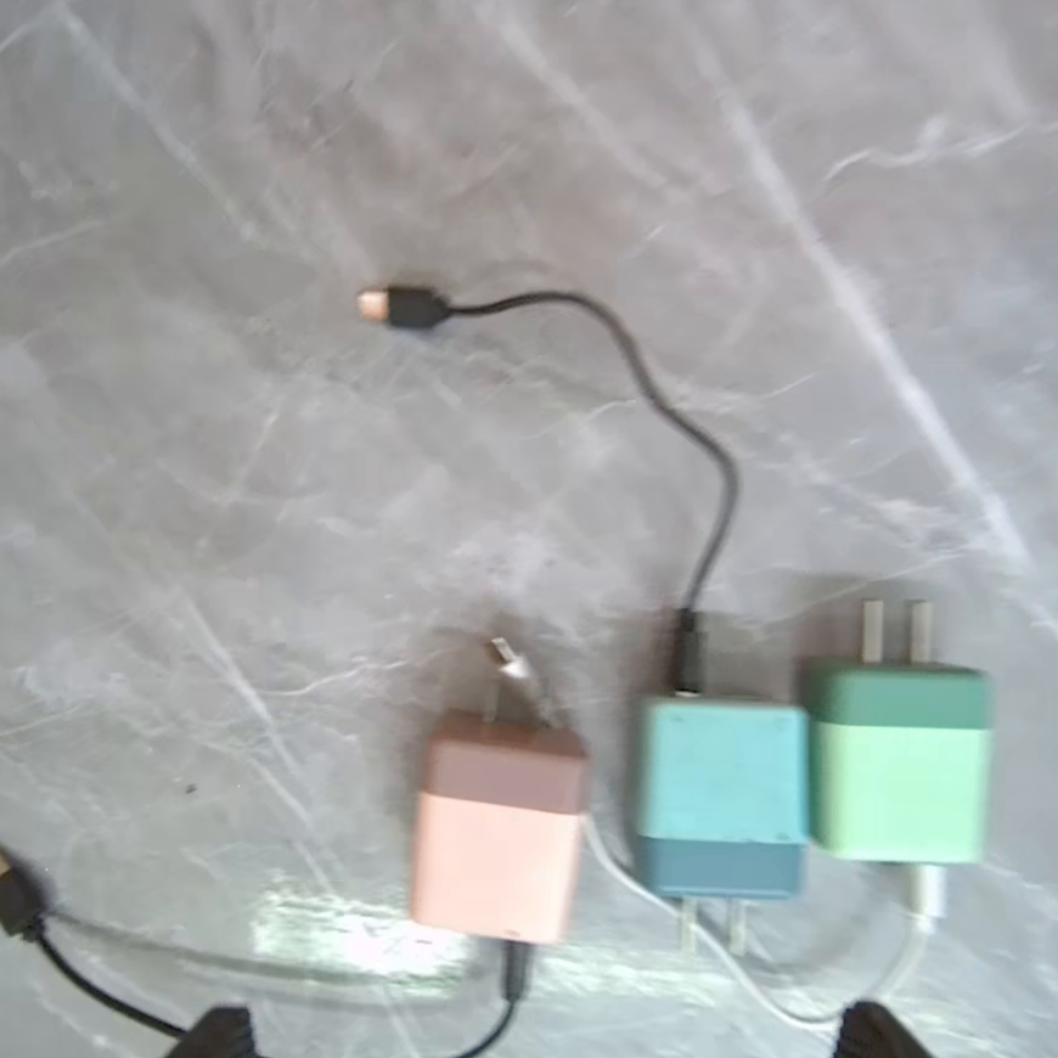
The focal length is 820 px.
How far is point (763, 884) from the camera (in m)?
0.201
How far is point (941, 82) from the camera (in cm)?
23.7
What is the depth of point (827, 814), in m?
0.205
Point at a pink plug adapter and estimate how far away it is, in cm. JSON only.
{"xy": [500, 803], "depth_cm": 19.8}
